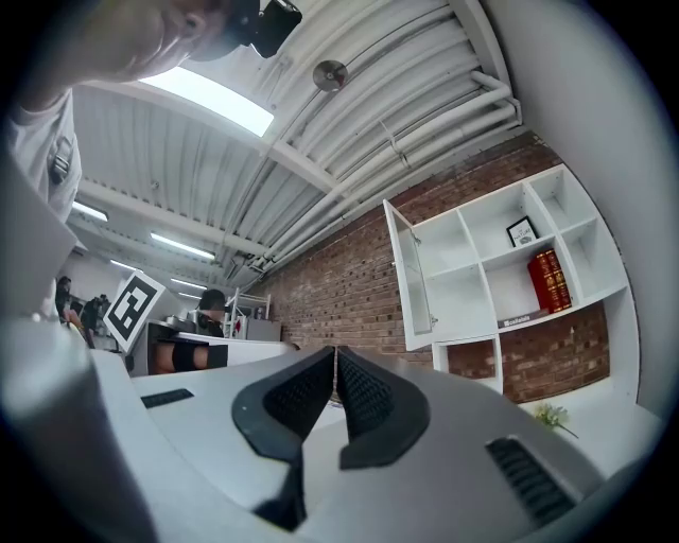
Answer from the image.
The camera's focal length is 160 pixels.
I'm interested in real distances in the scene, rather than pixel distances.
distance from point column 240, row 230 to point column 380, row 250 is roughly 2.47 m
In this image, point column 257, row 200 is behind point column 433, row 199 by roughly 0.80 m.
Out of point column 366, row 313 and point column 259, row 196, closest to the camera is point column 366, row 313.
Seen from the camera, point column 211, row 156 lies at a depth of 1.24 m.
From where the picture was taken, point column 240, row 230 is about 2.54 m away.
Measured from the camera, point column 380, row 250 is 1.41 m away.
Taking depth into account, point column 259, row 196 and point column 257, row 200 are 0.10 m apart.
